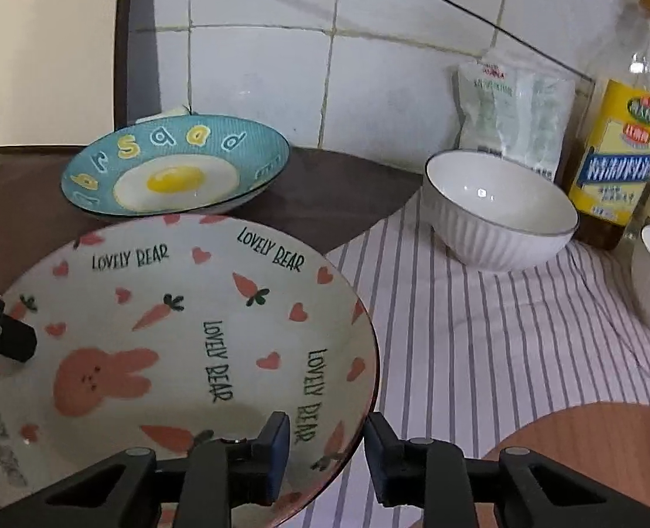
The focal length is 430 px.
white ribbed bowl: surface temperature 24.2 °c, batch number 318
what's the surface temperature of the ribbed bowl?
24.2 °c
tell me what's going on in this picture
a black gripper is at the edge of a big plate decorated with a rabbit, carrots and hearts, with another dish, a white bowl, a packet and a bottle behind it near a tiled wall.
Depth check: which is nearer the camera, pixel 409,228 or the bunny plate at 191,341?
the bunny plate at 191,341
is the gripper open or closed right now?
open, at least partly
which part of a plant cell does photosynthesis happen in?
the chloroplast
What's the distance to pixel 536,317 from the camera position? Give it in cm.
about 27.6cm
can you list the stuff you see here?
two patterned dishes, white bowl, yellow-labelled bottle, white packet, striped cloth, round brown item, gripper
